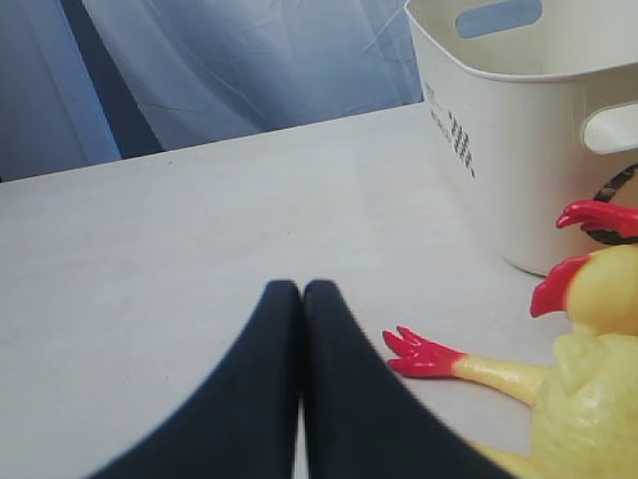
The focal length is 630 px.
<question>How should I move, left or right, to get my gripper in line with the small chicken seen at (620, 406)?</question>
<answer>I'm going with right.</answer>
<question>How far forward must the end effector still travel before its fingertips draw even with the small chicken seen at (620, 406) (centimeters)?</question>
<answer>The small chicken seen at (620, 406) is 8.9 cm ahead.</answer>
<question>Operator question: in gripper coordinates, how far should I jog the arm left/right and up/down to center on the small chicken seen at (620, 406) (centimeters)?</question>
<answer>The in-plane displacement from the gripper axis to the small chicken seen at (620, 406) amounts to 11.9 cm to the right and 9.9 cm down.</answer>
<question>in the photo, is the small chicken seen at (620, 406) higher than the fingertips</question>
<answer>No.</answer>
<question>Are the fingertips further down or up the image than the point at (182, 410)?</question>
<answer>In the image, the fingertips appear further up.</answer>
